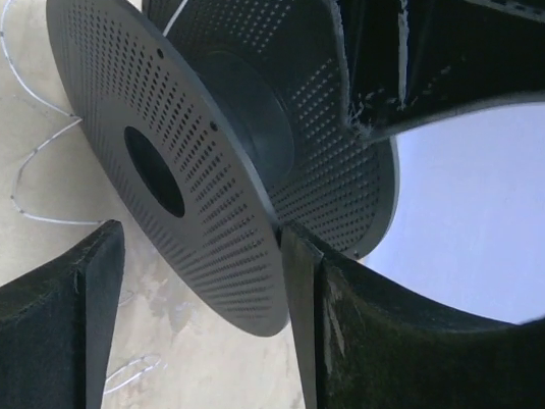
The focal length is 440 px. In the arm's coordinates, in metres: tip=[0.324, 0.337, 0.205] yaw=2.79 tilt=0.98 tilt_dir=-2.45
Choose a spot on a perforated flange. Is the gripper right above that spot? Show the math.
Perforated flange: at (172, 158)
Going straight down, the gripper lands at: (36, 184)
Error right in the image ≈ 0.009 m
Error up in the image ≈ 0.022 m
Image right, in the arm's axes = (cos(yaw), sin(yaw)) = (cos(2.79), sin(2.79)) = (-0.939, 0.344)
Image up, in the arm's axes = (-sin(yaw), cos(yaw)) = (-0.344, -0.939)
Move = error right × image right + error up × image up = 0.009 × (-0.939, 0.344) + 0.022 × (-0.344, -0.939) = (-0.016, -0.018) m
New position = tip + move = (0.324, 0.337) + (-0.016, -0.018) = (0.308, 0.319) m
Length of the move = √((-0.016)² + (-0.018)²) = 0.024 m
Lined up (within 0.02 m)? 0.024 ≥ 0.02, so no
